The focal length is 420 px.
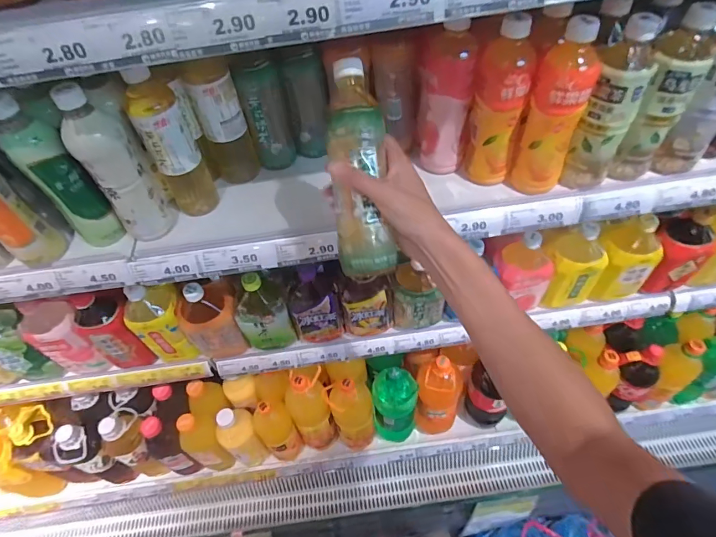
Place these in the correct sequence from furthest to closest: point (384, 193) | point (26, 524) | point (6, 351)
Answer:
point (26, 524)
point (6, 351)
point (384, 193)

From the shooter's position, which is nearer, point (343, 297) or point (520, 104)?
point (520, 104)

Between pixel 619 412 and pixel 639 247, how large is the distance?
0.537 metres

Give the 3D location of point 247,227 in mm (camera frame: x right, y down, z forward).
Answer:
(-166, -61, 621)

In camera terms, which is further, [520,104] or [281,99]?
[281,99]

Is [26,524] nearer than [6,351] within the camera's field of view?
No

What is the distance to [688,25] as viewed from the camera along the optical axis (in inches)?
17.53

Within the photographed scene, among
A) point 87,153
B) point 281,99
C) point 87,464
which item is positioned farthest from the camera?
point 87,464

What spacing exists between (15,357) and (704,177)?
44.64 inches

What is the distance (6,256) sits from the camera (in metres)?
0.576

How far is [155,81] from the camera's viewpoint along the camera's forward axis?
1.622ft

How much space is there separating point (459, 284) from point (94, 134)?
0.443 metres

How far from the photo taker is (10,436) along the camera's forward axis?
0.865m

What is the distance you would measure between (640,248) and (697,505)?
0.561 m

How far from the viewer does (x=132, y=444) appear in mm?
953

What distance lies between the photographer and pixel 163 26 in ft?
1.156

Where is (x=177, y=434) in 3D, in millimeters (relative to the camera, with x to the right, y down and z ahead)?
(-408, 375, 930)

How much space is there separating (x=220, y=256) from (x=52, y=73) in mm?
282

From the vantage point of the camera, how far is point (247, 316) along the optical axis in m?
0.741

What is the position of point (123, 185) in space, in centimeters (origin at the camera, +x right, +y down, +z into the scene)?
(-29.8, -10.6, 52.3)

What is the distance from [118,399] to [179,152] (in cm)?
70.9

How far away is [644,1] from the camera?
49.1cm

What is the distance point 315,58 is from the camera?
0.563 m
